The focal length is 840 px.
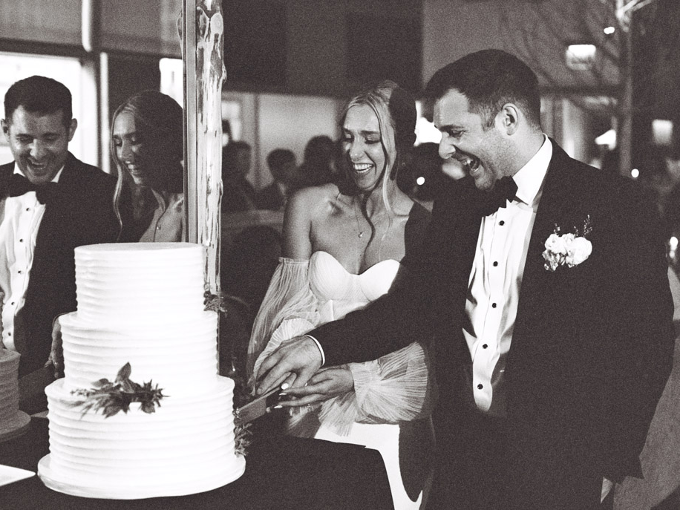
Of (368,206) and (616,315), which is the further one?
(368,206)

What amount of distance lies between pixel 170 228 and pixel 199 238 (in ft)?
0.55

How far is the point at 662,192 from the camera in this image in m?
2.85

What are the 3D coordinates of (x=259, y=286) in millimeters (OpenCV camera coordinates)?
(-294, 114, 3084)

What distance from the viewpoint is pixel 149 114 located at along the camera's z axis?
300 cm

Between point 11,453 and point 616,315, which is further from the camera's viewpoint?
point 616,315

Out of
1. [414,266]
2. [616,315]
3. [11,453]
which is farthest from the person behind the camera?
[414,266]

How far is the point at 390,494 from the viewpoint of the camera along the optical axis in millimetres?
1888

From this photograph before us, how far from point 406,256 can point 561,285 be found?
65 cm

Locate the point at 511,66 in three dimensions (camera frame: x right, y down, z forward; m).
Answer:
(0.53, -0.58, 2.61)

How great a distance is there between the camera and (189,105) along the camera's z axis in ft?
9.24

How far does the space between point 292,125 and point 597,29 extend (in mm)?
1103

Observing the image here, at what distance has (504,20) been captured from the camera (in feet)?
9.36

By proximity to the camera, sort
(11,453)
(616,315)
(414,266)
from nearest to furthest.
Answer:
1. (11,453)
2. (616,315)
3. (414,266)

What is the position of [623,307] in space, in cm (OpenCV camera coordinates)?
(76, 14, 225)

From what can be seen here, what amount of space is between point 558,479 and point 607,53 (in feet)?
4.69

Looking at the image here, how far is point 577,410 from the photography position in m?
2.36

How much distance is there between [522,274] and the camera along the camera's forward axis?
7.67 feet

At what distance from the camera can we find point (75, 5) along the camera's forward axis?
2905mm

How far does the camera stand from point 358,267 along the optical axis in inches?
112

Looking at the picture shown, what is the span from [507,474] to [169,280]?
1.34 m

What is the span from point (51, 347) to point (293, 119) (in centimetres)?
115

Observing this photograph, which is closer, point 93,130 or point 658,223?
point 658,223
